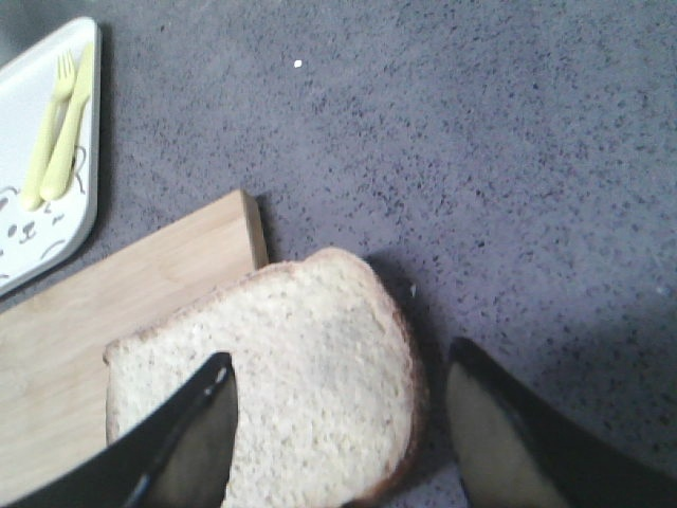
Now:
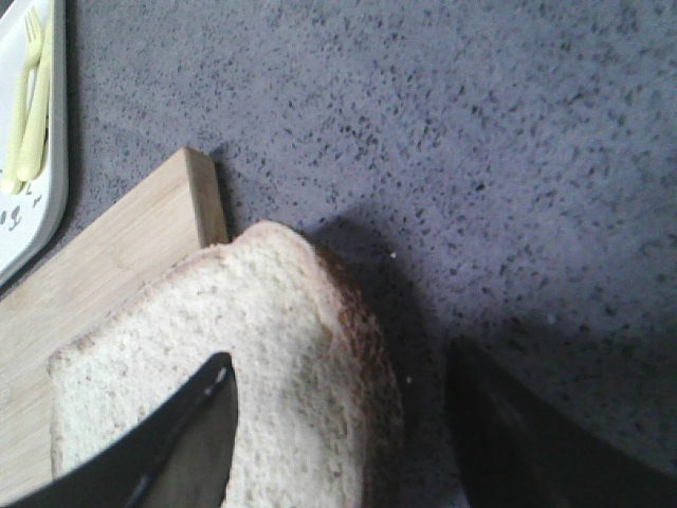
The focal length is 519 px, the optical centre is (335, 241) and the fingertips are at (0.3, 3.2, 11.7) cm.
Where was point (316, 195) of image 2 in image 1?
[351, 238]
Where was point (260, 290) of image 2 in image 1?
[327, 296]
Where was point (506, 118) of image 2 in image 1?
[500, 201]
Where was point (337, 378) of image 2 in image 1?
[390, 357]
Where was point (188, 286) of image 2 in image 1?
[260, 291]
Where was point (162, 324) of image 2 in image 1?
[233, 318]
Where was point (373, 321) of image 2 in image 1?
[410, 324]
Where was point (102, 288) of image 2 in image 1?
[147, 295]
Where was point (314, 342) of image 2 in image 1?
[372, 333]
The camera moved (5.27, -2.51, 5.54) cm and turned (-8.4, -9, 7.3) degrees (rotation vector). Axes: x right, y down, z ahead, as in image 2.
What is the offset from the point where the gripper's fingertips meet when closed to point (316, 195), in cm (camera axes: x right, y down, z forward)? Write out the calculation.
Match in image 1: (351, 238)
Lens distortion: small
Corrected for the turn = (351, 238) rotated by (8.4, 9, -7.3) degrees = (429, 153)
Disparity in x = 429 − 316 = 113 px
Pixels from centre = 429 − 335 = 94 px
Depth = (focal length × move right − pixels from centre × move ahead) ÷ disparity = (519 × 5.27 − 94 × 5.54) ÷ 113 = (2735.13 − 520.76) ÷ 113 = 2214.37 ÷ 113 = 19.6 cm
Right of the camera = (x − centre x) × depth ÷ focal length = (316 − 335) × 19.6 ÷ 519 = -0.7 cm
Down from the camera = (y − centre y) × depth ÷ focal length = (195 − 241) × 19.6 ÷ 519 = -1.7 cm
From the fingertips = (right, down, depth) − fingertips = (-0.7, -1.7, 19.6) − (0.3, 3.2, 11.7) = (-1.0, -4.9, 7.9) cm
Is that point where the fingertips would close? no
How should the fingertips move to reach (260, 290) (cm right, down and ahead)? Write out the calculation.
Match in image 1: (327, 296)
Lens distortion: small
Corrected for the turn = (327, 296) rotated by (8.4, 9, -7.3) degrees = (411, 215)
Disparity in x = 411 − 260 = 151 px
Pixels from centre = 411 − 335 = 76 px
Depth = (focal length × move right − pixels from centre × move ahead) ÷ disparity = (519 × 5.27 − 76 × 5.54) ÷ 151 = (2735.13 − 421.04) ÷ 151 = 2314.09 ÷ 151 = 15.3 cm
Right of the camera = (x − centre x) × depth ÷ focal length = (260 − 335) × 15.3 ÷ 519 = -2.2 cm
Down from the camera = (y − centre y) × depth ÷ focal length = (290 − 241) × 15.3 ÷ 519 = 1.4 cm
From the fingertips = (right, down, depth) − fingertips = (-2.2, 1.4, 15.3) − (0.3, 3.2, 11.7) = (-2.5, -1.8, 3.6) cm
Is that point where the fingertips would close? no
